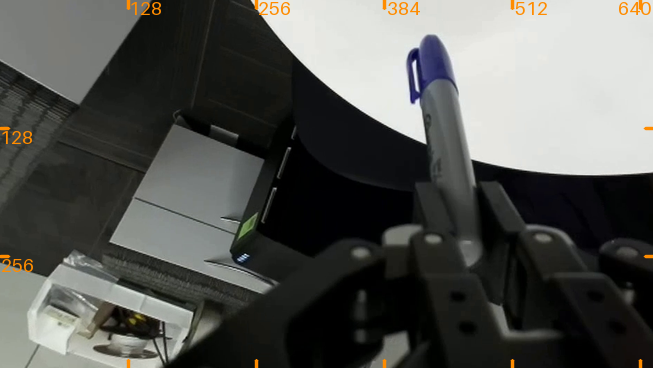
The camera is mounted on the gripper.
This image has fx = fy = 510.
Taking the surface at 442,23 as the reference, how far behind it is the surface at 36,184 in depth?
2.54 m

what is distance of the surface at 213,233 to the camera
1.82 m

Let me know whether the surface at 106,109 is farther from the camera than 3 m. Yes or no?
no

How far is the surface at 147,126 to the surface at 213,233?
0.67 m

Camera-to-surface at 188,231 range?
1.79 m

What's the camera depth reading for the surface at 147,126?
2.20 m

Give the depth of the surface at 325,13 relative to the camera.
0.45 m

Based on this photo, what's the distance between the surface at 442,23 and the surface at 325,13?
0.11 m

